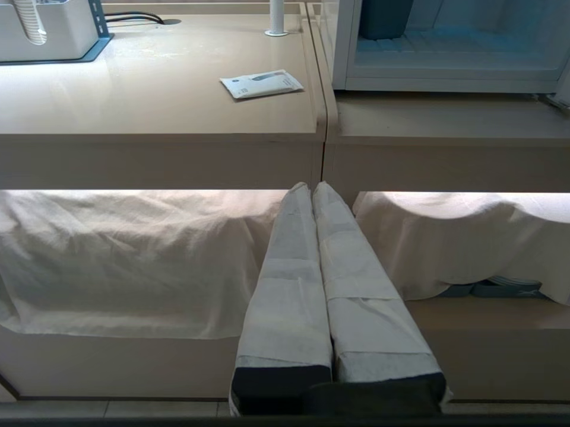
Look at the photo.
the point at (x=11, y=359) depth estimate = 96cm
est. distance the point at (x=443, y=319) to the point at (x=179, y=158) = 70cm
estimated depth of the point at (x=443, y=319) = 90cm
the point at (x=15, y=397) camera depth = 107cm
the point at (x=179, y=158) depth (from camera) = 57cm
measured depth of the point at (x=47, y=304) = 89cm
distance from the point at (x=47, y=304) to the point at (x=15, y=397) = 42cm
